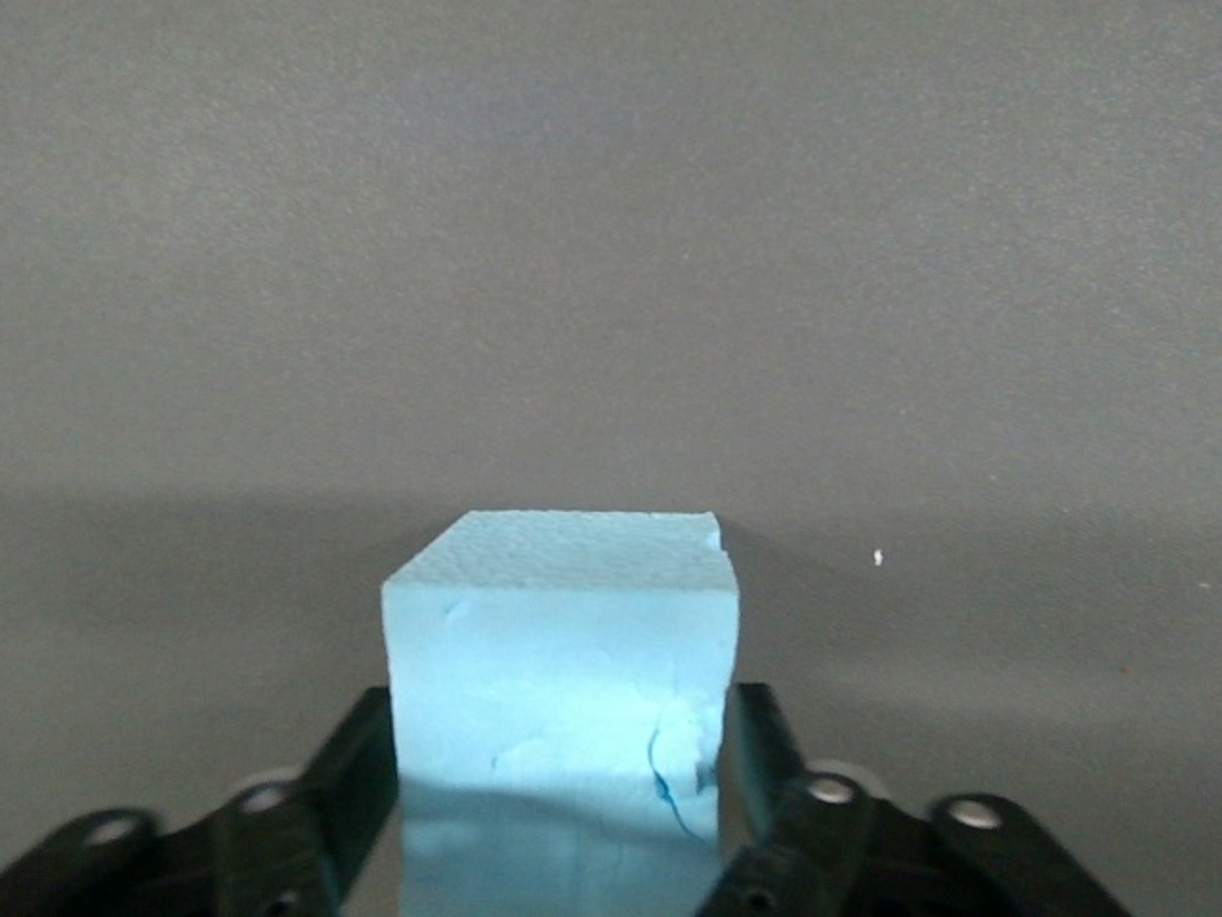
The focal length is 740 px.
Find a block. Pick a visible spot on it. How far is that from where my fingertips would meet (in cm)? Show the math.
Where the fingertips would meet: pixel (570, 746), depth: about 16.4 cm
Block: pixel (562, 640), depth: about 12.5 cm
Forward = object depth - fingertip depth = 12.5 - 16.4 = -3.9 cm
Right of the fingertips: about 0.1 cm
Down from the fingertips: about -3.3 cm
Straight-line distance = sqrt(forward^2 + right^2 + down^2) = sqrt((-3.9)^2 + 0.1^2 + (-3.3)^2) = 5.1 cm
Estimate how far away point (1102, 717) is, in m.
0.177
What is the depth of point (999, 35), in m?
0.158
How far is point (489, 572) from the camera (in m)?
0.133
